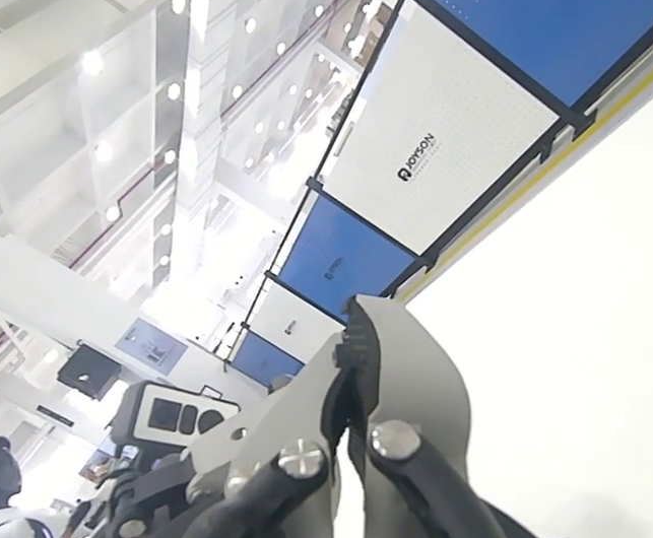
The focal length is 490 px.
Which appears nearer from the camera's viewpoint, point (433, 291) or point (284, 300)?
point (433, 291)

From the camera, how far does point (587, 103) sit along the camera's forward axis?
88.63 inches

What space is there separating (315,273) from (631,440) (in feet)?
12.093

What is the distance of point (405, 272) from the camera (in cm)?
343.8

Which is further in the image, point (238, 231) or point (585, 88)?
point (238, 231)

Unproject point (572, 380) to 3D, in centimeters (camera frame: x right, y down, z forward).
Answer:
(15.4, 6.9, 26.6)

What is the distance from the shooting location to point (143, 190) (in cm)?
801.9

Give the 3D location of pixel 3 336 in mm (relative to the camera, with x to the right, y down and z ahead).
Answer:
(-4671, 1039, 6897)

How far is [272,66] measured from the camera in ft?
27.117

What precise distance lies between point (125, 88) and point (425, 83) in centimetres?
621.1

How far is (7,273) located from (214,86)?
424.9 cm

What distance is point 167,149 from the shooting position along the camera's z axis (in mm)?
8198

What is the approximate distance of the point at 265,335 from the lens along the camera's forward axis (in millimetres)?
4833

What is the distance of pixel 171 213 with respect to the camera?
318.67 inches

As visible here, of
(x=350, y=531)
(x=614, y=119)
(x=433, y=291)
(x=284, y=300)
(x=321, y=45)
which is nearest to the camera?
(x=350, y=531)

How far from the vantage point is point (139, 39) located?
7.270 meters

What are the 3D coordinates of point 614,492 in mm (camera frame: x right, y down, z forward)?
(135, 103, 189)

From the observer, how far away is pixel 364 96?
270.5 cm

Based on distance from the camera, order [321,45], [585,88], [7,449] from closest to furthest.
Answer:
1. [7,449]
2. [585,88]
3. [321,45]

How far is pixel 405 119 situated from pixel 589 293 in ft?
8.327

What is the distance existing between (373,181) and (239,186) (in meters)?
5.064

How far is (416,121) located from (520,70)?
0.576 meters

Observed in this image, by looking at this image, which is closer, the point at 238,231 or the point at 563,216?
the point at 563,216
